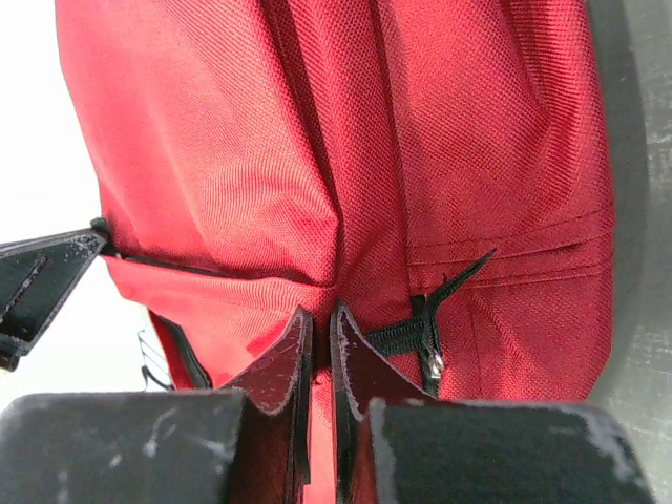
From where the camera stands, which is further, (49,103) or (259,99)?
(49,103)

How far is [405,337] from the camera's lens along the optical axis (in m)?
0.140

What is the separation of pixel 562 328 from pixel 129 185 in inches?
8.50

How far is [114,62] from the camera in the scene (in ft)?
0.605

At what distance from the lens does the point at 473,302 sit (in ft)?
0.475

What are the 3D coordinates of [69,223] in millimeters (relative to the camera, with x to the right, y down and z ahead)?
(-481, -59, 736)

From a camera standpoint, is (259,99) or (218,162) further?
(218,162)

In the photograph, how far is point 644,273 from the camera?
0.435 ft

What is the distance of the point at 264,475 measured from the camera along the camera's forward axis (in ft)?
0.132

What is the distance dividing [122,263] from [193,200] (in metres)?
0.106

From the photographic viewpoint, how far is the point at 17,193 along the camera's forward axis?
27.08 inches

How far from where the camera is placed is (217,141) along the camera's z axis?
0.149 meters

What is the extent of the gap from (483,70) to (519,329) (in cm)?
8.4

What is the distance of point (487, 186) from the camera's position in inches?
5.10

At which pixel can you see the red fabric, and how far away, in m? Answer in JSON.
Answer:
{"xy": [314, 177], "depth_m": 0.122}

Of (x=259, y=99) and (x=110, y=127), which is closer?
(x=259, y=99)

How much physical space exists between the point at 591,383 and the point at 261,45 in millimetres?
152

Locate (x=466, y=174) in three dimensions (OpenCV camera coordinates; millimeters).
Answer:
(41, -25, 129)
